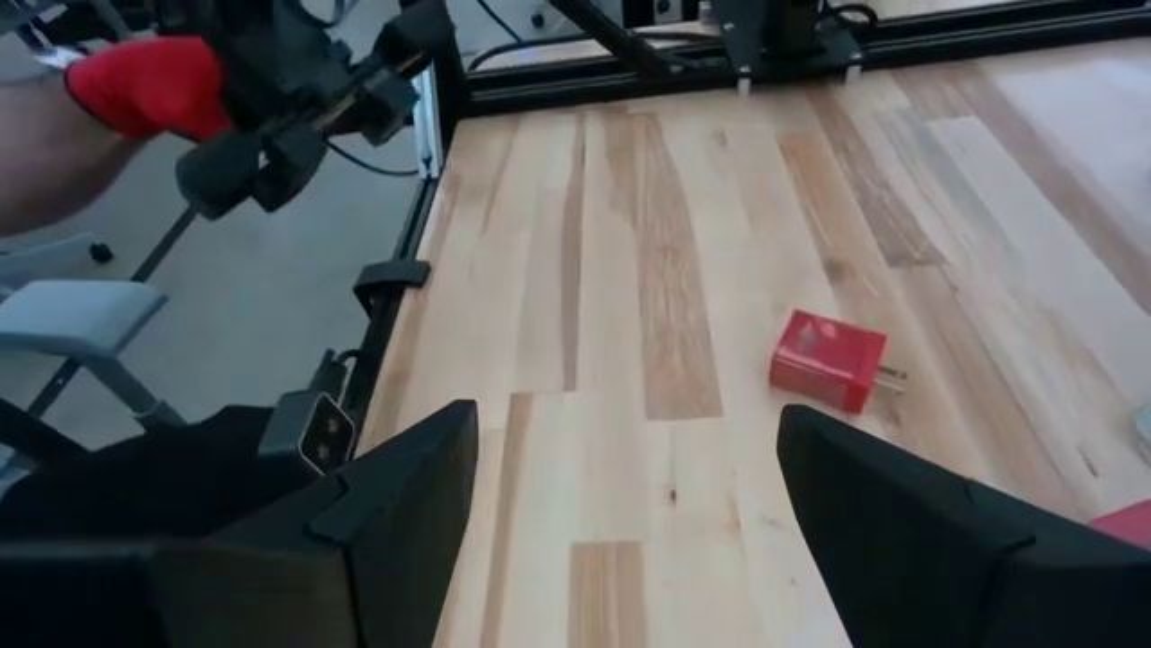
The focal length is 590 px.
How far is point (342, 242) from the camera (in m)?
2.033
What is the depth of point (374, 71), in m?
0.339
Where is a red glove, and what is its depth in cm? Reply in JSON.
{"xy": [146, 83], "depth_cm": 32.3}
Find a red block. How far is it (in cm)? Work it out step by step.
Pixel: (829, 351)
Opposite edges: (779, 342), (875, 376)
Size in the image = √((875 − 779)² + (376 − 342)²) = 102 px
Physical size ≈ 5.5 cm
Depth = focal length × physical size ÷ size in the image = 590 × 5.5 ÷ 102 = 31.8 cm
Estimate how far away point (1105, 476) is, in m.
0.296
